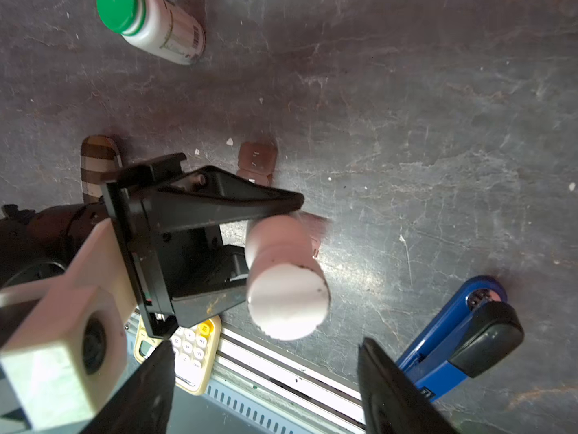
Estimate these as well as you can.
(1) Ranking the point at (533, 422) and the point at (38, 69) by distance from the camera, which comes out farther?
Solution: point at (38, 69)
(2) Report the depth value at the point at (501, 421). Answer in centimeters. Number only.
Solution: 32.7
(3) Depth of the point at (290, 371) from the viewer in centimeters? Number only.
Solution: 38.3
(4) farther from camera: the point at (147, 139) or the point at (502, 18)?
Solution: point at (147, 139)
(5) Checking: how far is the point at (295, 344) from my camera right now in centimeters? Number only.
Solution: 37.1
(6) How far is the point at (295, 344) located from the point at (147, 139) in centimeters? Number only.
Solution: 32.4
